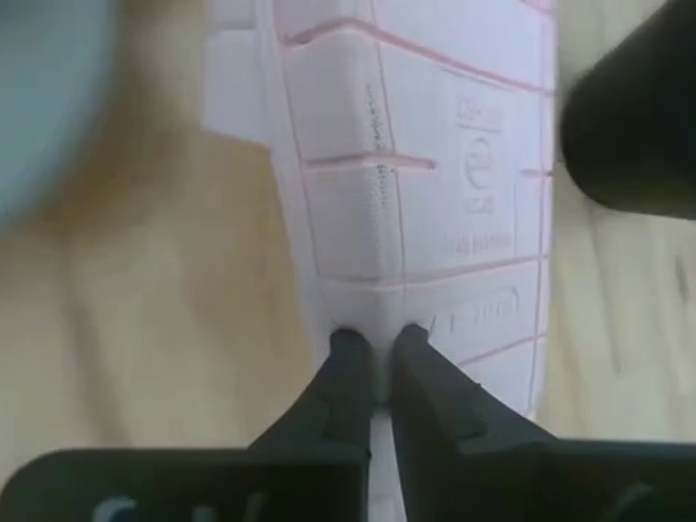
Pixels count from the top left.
Between pixel (180,76) and pixel (567,358), the object deeper in the scene is pixel (567,358).
From the viewpoint of this photo, pixel (357,238) is 10.7 centimetres away.
Of pixel (667,129) and pixel (29,415), the shallower in depth is pixel (667,129).
The depth at pixel (295,396) is 22.7 centimetres.
A string stretched from pixel (444,489) to pixel (667,129) would measure 17.1 centimetres.
The z-distance from the camera to pixel (444,489) is 6.5 centimetres.
The direct distance between pixel (29,415) and pixel (567,358) works out to 28.3 centimetres.
